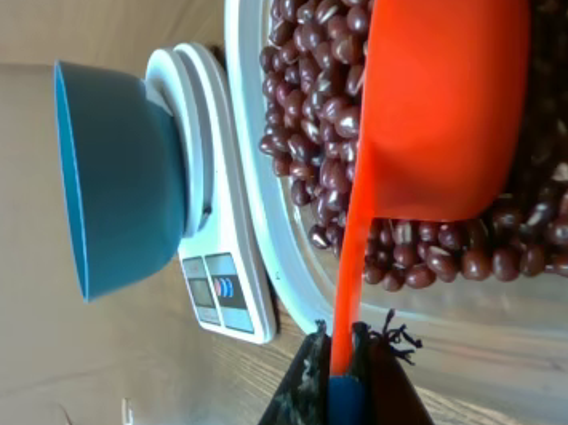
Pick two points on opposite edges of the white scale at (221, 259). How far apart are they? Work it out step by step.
Physical size ≈ 20.8 cm
Edges: (176, 47), (238, 338)
Size in the image = sqrt((238 - 176)^2 + (338 - 47)^2) = 298 px
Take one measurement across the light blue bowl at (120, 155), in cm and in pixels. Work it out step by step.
Physical size ≈ 13.8 cm
Edges: (111, 71), (135, 281)
Size in the image = sqrt((135 - 111)^2 + (281 - 71)^2) = 211 px
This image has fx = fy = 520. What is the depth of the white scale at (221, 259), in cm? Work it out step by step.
Depth = focal length * physical size / size in the image = 520 * 20.8 / 298 = 36.3 cm
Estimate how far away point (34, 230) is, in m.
0.993
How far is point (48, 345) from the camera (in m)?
1.006
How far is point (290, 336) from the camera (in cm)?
32.3
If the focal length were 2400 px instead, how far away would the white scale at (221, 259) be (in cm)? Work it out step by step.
Depth = focal length * physical size / size in the image = 2400 * 20.8 / 298 = 167.5 cm
